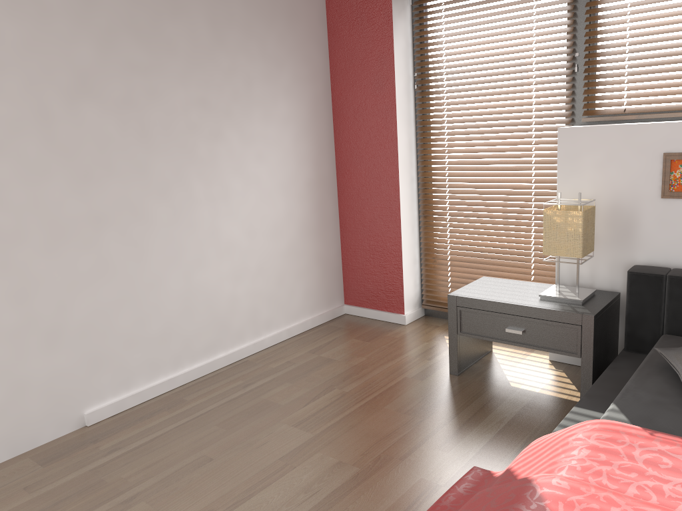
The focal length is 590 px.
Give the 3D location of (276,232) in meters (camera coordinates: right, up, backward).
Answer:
(-0.39, 0.14, -3.55)

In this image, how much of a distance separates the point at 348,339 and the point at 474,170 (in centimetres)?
126

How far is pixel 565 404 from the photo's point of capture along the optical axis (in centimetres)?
263

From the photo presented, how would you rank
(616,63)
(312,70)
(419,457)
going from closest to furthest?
(419,457) < (616,63) < (312,70)

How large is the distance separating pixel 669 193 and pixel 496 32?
1297 millimetres

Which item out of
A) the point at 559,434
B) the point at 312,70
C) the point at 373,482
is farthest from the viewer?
the point at 312,70

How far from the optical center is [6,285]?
2.39 m

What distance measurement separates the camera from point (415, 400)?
2751 millimetres

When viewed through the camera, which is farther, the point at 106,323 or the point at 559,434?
the point at 106,323

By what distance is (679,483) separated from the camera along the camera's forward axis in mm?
1487

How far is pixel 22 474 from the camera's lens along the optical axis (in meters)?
2.34

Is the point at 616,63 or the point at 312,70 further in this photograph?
the point at 312,70

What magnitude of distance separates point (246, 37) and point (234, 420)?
6.64ft

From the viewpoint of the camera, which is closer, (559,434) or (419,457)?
(559,434)

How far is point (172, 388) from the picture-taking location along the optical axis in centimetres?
304

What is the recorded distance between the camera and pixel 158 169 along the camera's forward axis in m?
2.89

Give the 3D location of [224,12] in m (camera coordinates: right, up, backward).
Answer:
(-0.61, 1.28, -3.11)

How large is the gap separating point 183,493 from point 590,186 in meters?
2.24

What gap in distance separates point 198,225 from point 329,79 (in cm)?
138

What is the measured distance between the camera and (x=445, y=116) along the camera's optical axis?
3.61m

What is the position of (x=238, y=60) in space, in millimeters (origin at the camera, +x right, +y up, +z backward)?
(-559, 1059, -3210)

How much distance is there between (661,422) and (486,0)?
239 centimetres

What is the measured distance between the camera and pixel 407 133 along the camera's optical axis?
3.65 m
